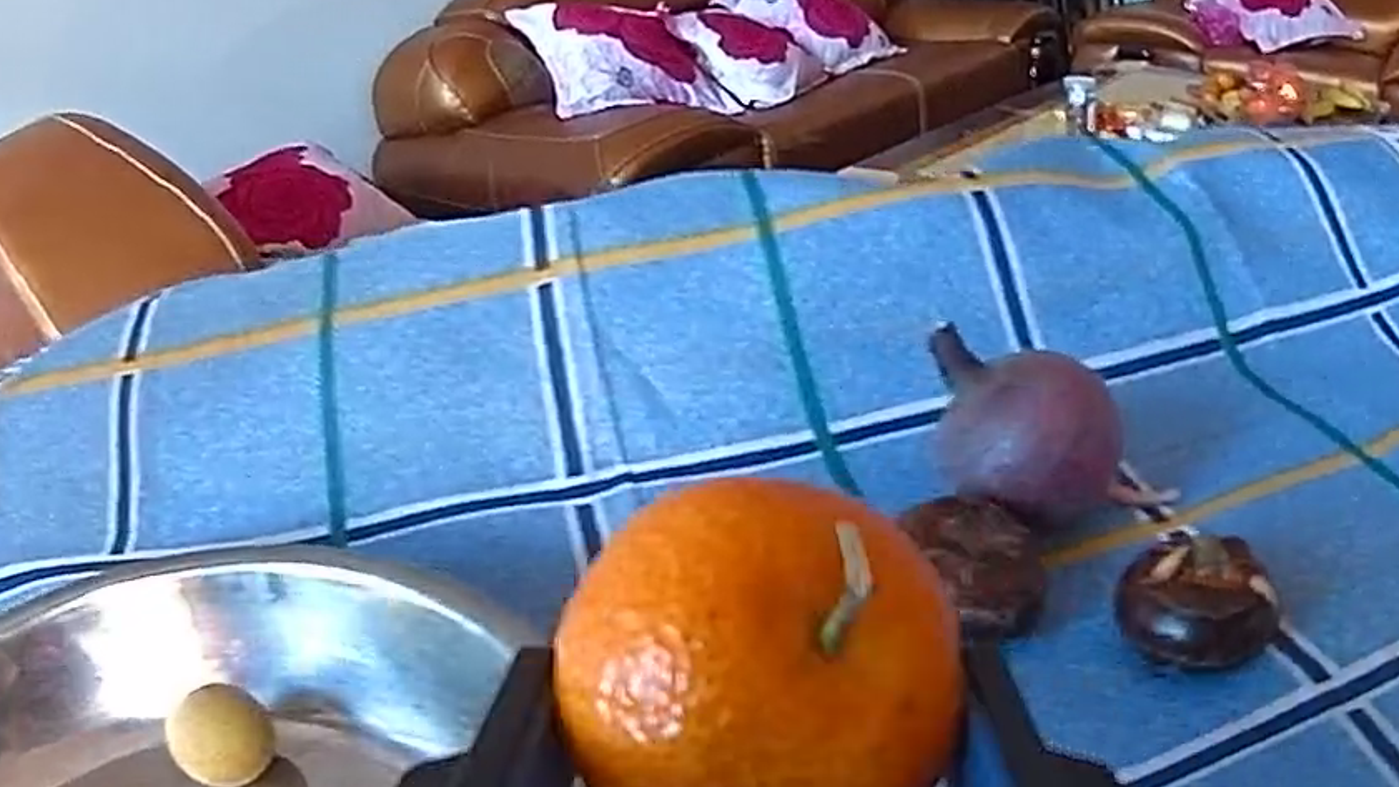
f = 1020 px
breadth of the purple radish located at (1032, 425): 4.8 centimetres
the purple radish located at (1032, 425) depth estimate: 25.4 centimetres
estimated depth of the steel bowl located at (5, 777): 20.3 centimetres
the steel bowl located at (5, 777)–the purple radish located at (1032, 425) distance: 29.0 centimetres
